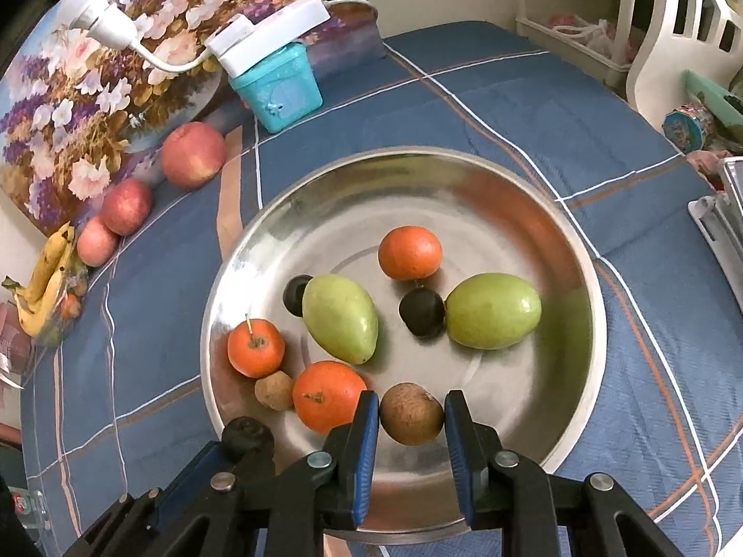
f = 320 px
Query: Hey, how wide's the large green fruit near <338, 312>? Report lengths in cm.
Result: 4.1
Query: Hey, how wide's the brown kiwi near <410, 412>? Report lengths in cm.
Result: 2.6
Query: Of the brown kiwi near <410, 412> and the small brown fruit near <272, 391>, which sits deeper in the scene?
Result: small brown fruit
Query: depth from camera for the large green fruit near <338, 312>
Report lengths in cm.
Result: 16.0
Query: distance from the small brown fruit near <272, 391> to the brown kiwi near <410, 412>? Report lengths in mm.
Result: 94
